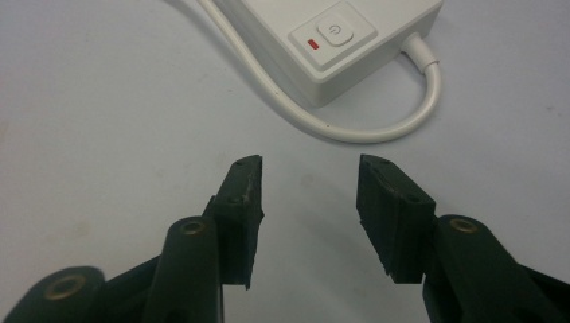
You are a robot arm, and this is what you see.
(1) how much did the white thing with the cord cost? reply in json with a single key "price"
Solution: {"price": "can't tell from the photo"}
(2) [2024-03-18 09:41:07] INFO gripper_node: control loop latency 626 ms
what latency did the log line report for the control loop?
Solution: 626 ms
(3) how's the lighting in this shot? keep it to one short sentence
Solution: it's a bit dim and flat, with only soft shadows.
(4) What is the distance between the camera and the power button near column 335, row 30? Reply in plain English.
Solution: I'd say 0.146 meters.
(5) What depth does the camera see the surface at column 410, row 89 at? Reply in plain English.
Solution: About 0.163 meters.
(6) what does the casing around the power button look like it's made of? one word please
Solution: plastic
(7) Report the depth value at the surface at column 440, row 137. Reply in plain English.
Solution: Looks like 0.154 meters.
(8) What is the distance between the power button near column 335, row 30 and the surface at column 463, row 31, measured point to point? Reply in plain English.
Solution: They're about 0.086 meters apart.
